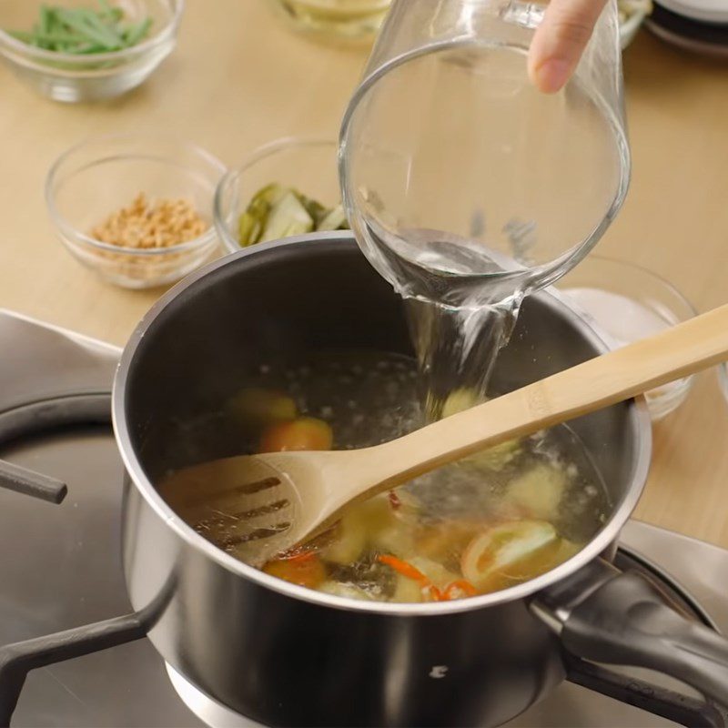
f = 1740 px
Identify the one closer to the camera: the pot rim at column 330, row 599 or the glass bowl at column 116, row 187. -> pot rim
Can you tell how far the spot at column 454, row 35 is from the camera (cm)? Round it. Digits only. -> 65
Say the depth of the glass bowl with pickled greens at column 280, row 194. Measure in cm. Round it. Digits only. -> 83
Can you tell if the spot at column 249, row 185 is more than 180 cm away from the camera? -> Nope
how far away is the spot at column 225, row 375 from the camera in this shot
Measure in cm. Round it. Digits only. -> 70
